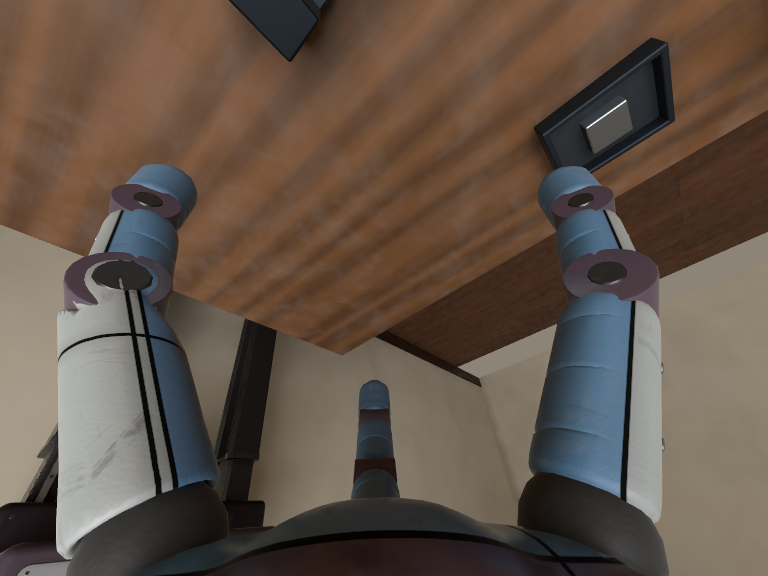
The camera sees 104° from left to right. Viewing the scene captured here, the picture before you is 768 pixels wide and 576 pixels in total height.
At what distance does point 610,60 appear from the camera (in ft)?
0.829

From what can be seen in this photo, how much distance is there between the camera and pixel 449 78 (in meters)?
0.250

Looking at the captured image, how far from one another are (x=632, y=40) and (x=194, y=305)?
1.327 m

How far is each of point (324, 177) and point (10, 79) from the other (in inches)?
9.24

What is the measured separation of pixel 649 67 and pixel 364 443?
1.202 feet

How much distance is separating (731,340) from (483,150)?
8.780 feet

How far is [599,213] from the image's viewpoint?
3.29 inches

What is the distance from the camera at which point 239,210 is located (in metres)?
0.324

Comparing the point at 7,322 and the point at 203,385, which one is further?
the point at 203,385

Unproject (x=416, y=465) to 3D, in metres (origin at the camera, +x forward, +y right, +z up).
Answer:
(1.636, 0.178, -0.970)

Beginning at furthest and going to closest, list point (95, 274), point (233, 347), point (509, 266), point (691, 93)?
point (509, 266) → point (233, 347) → point (691, 93) → point (95, 274)

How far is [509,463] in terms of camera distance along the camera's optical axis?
2.424 m

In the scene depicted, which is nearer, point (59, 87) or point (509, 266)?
point (59, 87)

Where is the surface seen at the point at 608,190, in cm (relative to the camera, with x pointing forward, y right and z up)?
(8.8, 6.6, 2.9)

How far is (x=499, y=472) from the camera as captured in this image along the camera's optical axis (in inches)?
90.30

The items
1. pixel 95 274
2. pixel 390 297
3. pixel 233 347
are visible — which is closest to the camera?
pixel 95 274

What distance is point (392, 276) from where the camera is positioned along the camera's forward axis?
43.1 cm

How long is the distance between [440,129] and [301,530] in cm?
31.1

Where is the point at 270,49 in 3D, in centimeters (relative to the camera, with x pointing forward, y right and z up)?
(22.4, -8.5, 17.8)

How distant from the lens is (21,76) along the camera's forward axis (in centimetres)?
22.0

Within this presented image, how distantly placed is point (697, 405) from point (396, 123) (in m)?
2.673

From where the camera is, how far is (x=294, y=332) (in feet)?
1.683

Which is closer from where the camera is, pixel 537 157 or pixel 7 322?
pixel 537 157
